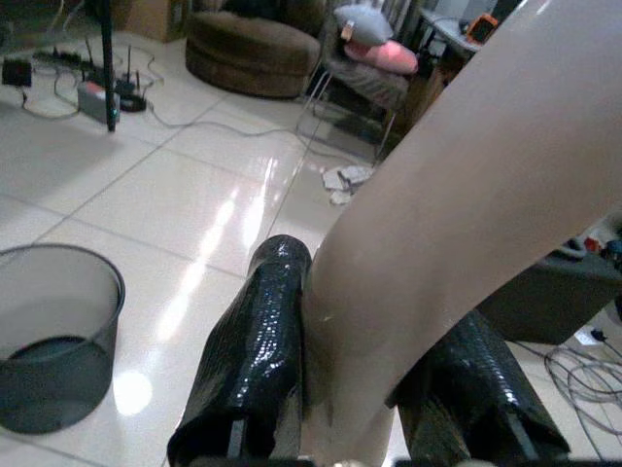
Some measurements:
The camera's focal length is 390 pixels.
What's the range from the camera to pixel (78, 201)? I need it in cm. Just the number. 108.5
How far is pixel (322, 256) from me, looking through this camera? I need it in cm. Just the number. 6.5
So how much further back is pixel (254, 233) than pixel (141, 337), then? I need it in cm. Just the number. 35.3
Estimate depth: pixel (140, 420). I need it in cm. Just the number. 73.2
